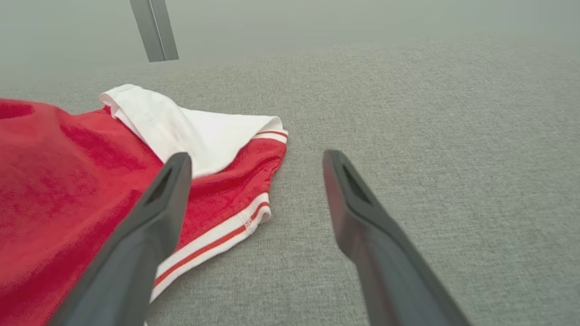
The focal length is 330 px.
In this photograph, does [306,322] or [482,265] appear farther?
[482,265]

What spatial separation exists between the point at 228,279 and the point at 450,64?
32.1 centimetres

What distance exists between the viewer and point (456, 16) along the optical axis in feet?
2.334

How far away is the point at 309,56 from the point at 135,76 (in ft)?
0.700

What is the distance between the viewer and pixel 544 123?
0.280 meters

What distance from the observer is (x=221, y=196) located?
0.209m

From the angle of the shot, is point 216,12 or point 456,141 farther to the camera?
point 216,12

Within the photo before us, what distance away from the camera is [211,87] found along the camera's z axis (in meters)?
0.331

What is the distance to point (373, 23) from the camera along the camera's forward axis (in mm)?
704

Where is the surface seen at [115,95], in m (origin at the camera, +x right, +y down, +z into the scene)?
(-0.141, -0.054, 0.247)

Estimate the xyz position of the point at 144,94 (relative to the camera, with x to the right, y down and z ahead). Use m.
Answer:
(-0.119, -0.056, 0.254)

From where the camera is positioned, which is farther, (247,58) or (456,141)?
(247,58)

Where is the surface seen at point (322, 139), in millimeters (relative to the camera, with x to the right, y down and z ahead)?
(24, -18, 262)

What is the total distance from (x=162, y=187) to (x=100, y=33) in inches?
28.99

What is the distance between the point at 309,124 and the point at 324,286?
0.136 m

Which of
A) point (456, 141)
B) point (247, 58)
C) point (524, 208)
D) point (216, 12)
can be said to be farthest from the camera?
point (216, 12)

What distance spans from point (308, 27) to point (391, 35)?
181 millimetres

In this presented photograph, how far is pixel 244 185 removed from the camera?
21.6 cm

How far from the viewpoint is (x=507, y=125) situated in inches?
10.95

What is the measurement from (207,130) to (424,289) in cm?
20.6

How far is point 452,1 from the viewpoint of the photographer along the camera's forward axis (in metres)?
0.688

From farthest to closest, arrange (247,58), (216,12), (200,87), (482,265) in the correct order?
(216,12) > (247,58) > (200,87) > (482,265)

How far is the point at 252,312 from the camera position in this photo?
17.0 cm
